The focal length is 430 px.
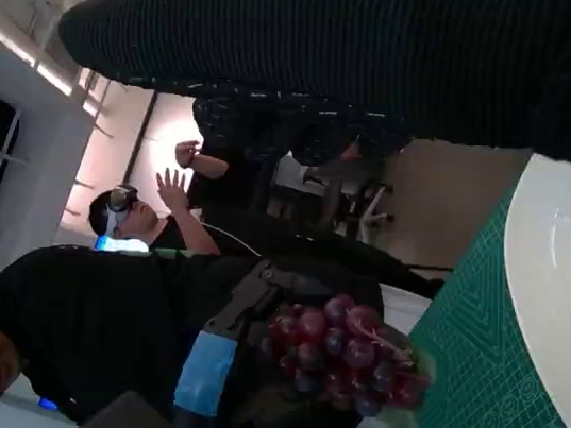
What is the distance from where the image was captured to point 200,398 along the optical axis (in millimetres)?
246

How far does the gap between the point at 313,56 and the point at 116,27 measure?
0.149ft

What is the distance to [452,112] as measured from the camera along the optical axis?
7.1 cm

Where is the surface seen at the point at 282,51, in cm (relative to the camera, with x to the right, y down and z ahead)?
(-0.1, -3.0, 7.9)

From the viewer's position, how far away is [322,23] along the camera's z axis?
7.5cm

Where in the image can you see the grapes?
(347, 359)

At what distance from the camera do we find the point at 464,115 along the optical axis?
7.0 cm

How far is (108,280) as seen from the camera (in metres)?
0.628

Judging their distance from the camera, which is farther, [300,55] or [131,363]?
[131,363]

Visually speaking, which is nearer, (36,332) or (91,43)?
(91,43)

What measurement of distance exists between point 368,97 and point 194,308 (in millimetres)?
600

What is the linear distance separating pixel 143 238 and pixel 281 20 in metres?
1.219

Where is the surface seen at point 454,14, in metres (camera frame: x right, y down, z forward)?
(0.026, -0.031, 0.066)

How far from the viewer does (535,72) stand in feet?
0.206

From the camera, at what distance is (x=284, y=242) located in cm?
111.4

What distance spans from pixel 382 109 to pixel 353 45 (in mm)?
12

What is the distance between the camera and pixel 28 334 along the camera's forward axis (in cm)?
59.6
